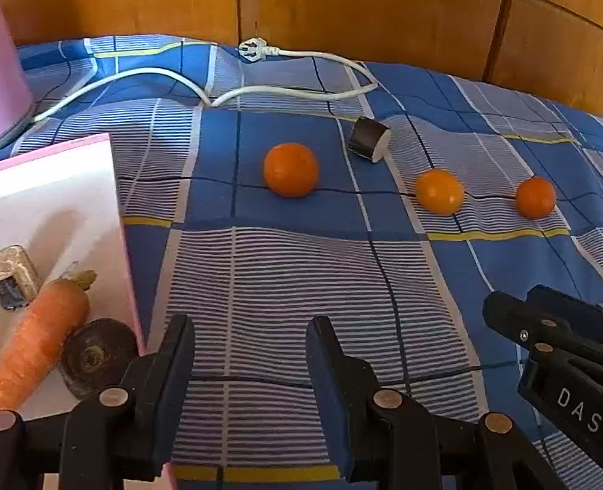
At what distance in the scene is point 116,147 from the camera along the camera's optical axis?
0.291 metres

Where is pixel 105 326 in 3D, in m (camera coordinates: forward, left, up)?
(0.156, 0.090, -0.039)

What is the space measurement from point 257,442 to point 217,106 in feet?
0.945

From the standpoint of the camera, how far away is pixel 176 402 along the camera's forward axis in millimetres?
89

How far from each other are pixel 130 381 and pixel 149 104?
0.977 feet

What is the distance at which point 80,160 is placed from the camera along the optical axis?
0.249 meters

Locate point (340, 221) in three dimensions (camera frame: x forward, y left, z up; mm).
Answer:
(267, -28, 16)

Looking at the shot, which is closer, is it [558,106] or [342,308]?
[342,308]

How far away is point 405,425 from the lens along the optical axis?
0.073 meters

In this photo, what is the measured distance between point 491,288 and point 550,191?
0.409 ft

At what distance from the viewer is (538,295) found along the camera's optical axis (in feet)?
0.594

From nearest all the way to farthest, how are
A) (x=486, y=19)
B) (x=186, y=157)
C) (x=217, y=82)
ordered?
1. (x=186, y=157)
2. (x=217, y=82)
3. (x=486, y=19)

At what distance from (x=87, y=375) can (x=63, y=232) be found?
0.406 ft

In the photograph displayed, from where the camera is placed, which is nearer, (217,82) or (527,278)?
(527,278)

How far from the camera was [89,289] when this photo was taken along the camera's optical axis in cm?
19.4

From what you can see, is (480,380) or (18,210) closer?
(480,380)

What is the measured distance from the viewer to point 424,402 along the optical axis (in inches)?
7.02

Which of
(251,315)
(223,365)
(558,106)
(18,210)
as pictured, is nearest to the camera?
(223,365)

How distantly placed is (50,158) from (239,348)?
205mm

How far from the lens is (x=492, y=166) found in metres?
0.345

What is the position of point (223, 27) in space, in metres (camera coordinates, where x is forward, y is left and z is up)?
(0.428, 0.095, 0.284)

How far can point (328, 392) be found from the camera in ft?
0.290

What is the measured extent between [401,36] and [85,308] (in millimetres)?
510
